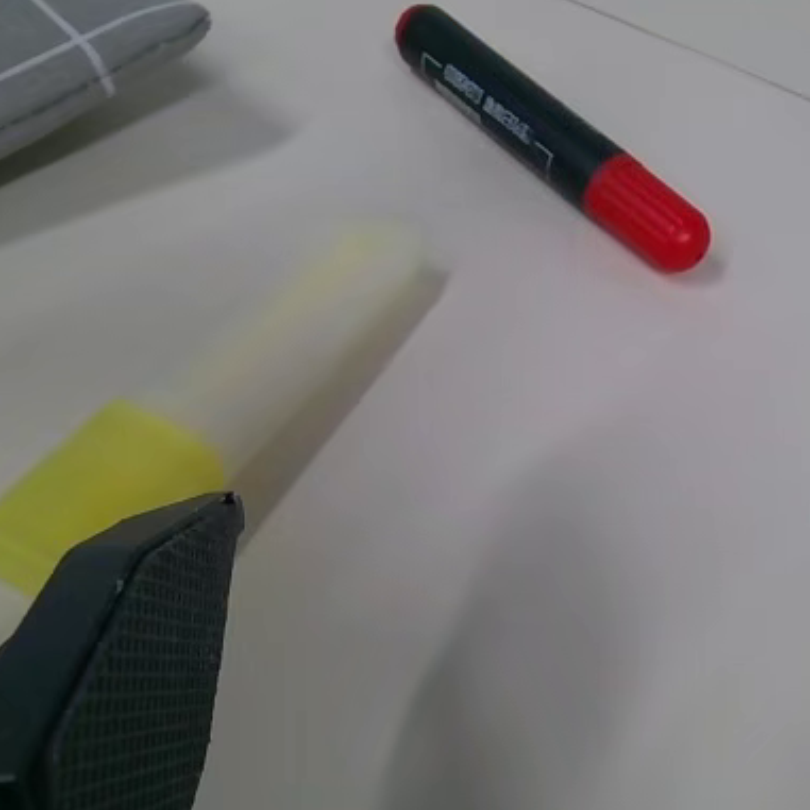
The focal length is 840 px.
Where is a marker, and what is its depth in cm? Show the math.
Position in the image: (519, 115)
Endpoints: (530, 164), (571, 113)
Span in the image = √((571 - 530)² + (164 - 113)²) = 65 px
Actual span ≈ 1.7 cm
Distance from the camera = focal length × actual span / span in the image = 840 × 1.7 / 65 = 22.0 cm
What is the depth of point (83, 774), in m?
0.061
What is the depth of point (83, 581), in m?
0.070
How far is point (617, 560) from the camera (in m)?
0.156
